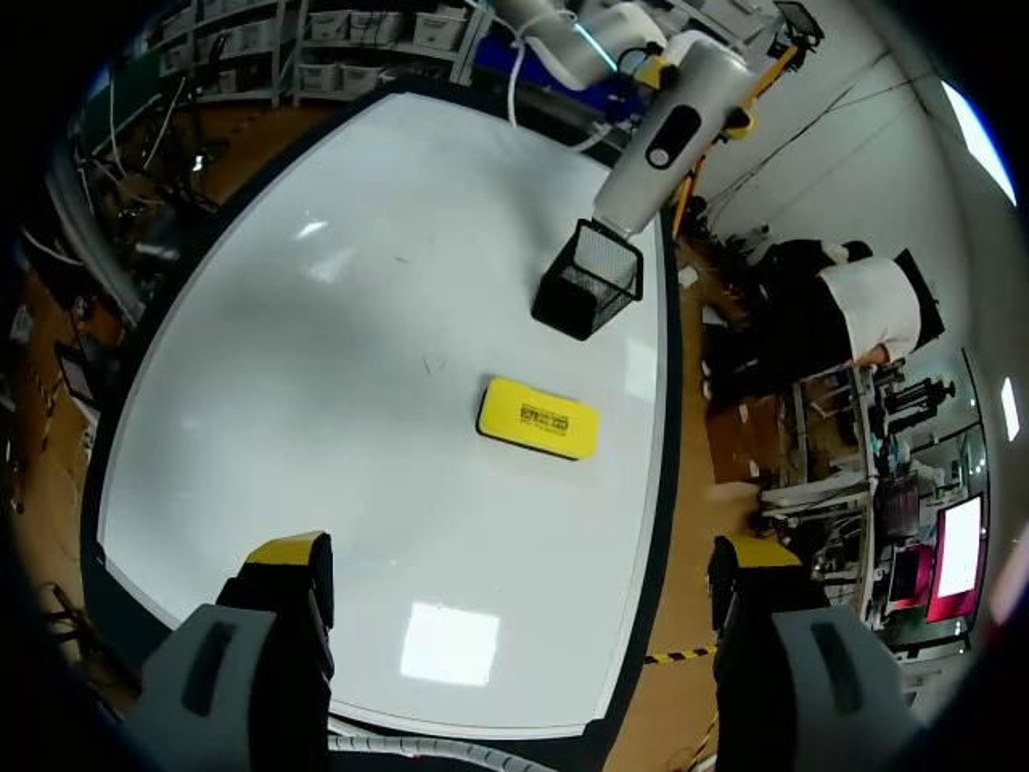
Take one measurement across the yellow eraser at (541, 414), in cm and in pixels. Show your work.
True size ~ 5.0 cm
Opposite edges: (533, 447), (547, 394)
Size in the image = sqrt((547 - 533)**2 + (447 - 394)**2) = 55 px
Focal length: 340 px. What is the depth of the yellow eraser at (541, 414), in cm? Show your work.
Depth = focal length * true size / size in the image = 340 * 5.0 / 55 = 30.9 cm
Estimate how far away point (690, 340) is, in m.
1.717
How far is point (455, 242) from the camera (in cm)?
36.1
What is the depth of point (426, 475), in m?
0.272
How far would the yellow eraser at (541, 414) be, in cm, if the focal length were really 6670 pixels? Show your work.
Depth = focal length * true size / size in the image = 6670 * 5.0 / 55 = 606.4 cm
